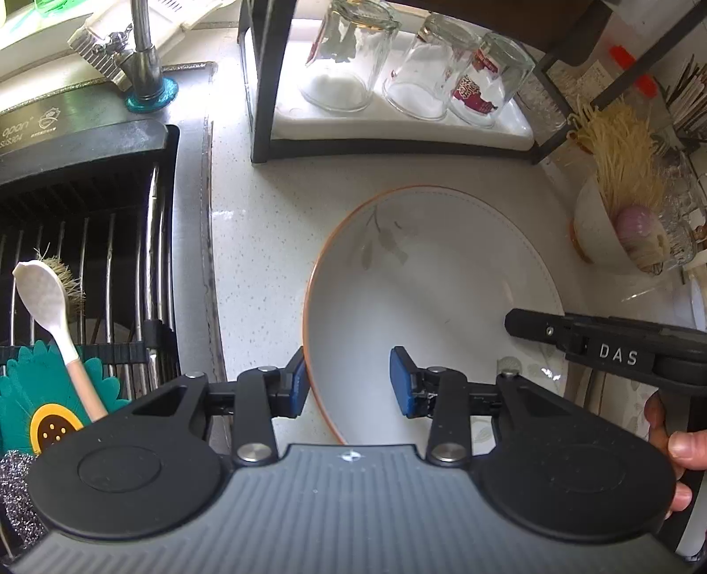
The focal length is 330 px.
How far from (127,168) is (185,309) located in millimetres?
121

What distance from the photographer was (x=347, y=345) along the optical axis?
16.6cm

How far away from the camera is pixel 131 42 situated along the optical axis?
0.16 metres

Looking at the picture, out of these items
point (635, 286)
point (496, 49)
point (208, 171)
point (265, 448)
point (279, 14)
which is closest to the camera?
point (265, 448)

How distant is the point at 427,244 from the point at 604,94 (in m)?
0.23

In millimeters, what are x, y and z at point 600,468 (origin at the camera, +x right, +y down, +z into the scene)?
(50, 39, 44)

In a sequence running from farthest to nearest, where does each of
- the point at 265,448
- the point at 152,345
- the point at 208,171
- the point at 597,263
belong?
the point at 597,263
the point at 208,171
the point at 152,345
the point at 265,448

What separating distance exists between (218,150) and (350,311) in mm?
142

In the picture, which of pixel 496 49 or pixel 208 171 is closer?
pixel 208 171

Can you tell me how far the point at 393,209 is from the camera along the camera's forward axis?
0.616ft

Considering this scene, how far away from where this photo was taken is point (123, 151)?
0.18 metres

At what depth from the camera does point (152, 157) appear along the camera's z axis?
7.59 inches

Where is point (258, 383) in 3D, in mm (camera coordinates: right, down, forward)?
(-28, 31, 92)

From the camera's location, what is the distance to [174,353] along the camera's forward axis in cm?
17.0

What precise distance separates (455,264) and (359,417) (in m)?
0.11

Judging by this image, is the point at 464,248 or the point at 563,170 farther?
the point at 563,170

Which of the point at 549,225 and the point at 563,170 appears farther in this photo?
the point at 563,170

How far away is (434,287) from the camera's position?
20.4cm

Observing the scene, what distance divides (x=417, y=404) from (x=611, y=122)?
0.29m

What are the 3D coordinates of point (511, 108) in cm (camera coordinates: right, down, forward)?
(17.4, -18.5, 30.0)

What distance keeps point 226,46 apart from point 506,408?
1.114 ft

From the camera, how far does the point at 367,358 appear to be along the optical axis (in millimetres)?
172

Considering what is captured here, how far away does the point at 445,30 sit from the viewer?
20.2 cm
